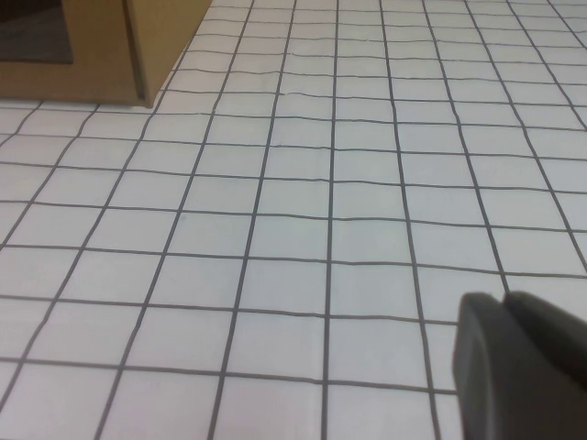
Q: Point to the gridded desk, then give the depth in centimetres.
A: 303,210, 34.6 centimetres
Q: How far does pixel 202,307 sit from pixel 557,231? In centimetres, please. Digits only.
A: 21.1
Q: What is the distance between pixel 62,331 and pixel 282,93, measured point to point? In centimetres, please. Digits only.
A: 27.0
